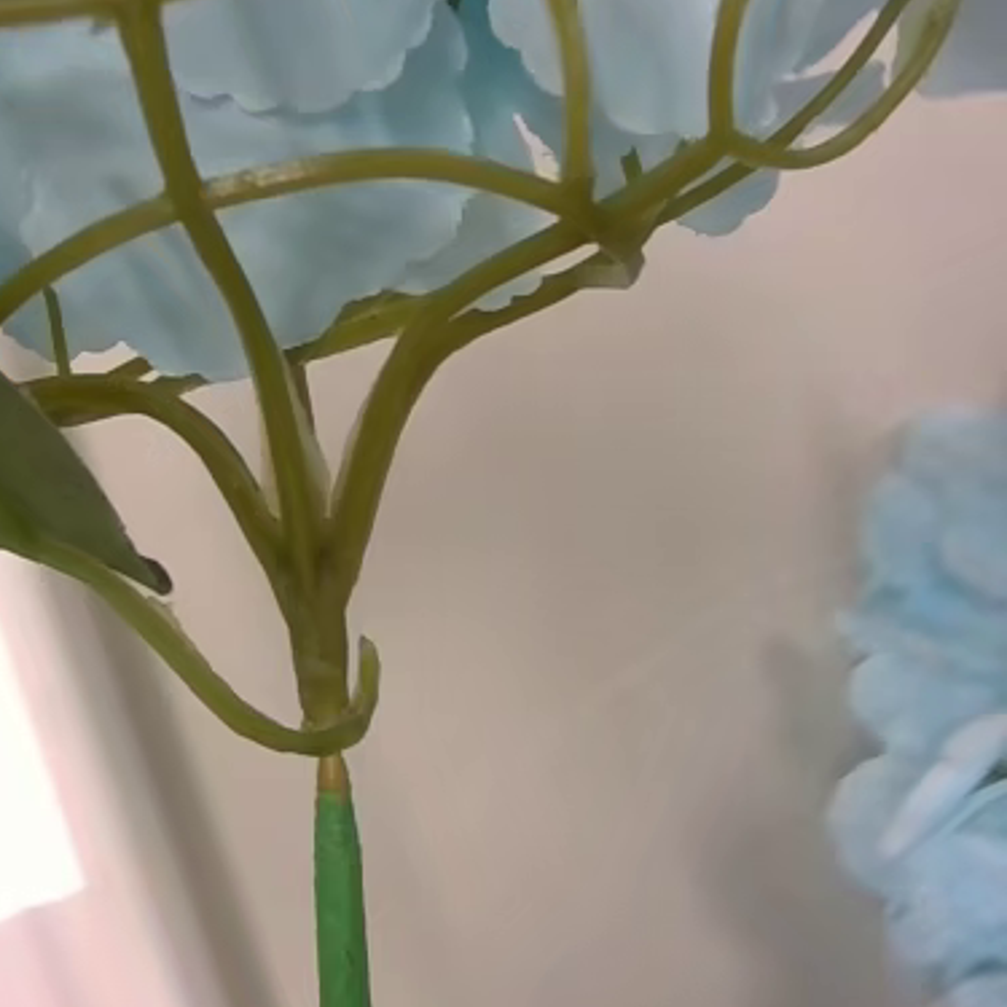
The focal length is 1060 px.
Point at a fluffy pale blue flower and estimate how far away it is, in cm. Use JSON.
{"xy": [927, 629], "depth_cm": 28.8}
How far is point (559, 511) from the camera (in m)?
0.29
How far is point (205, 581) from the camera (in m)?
0.28
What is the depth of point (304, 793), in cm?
27.3
